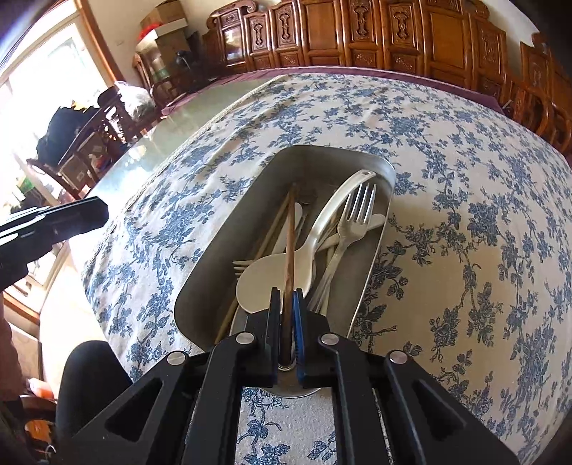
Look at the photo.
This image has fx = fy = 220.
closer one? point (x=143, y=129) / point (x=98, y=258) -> point (x=98, y=258)
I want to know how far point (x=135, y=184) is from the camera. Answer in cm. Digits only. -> 39.4
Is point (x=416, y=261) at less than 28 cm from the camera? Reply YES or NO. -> YES
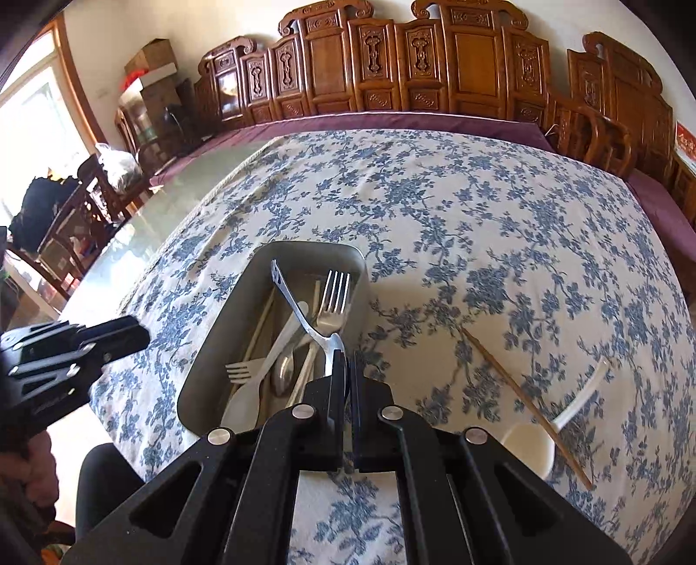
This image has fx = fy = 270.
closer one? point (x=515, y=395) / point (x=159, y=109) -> point (x=515, y=395)
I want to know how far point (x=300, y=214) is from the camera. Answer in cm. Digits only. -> 39.3
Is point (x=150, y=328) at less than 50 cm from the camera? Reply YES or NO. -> YES
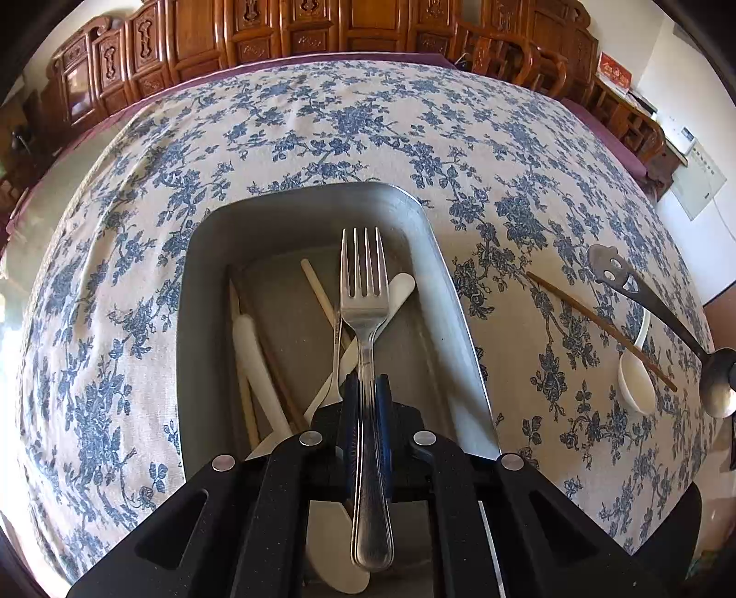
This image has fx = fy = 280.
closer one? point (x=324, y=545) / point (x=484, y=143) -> point (x=324, y=545)
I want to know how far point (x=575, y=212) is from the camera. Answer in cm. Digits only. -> 23.2
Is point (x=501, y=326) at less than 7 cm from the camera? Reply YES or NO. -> NO
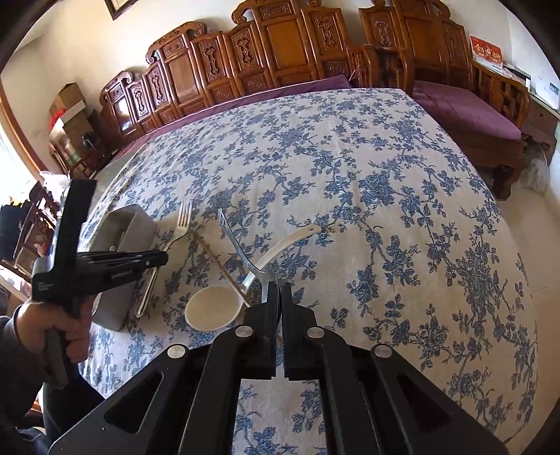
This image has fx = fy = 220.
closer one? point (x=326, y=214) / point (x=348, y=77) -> point (x=326, y=214)
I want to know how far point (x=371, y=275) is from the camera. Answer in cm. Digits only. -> 19.5
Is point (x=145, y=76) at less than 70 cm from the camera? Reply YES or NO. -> NO
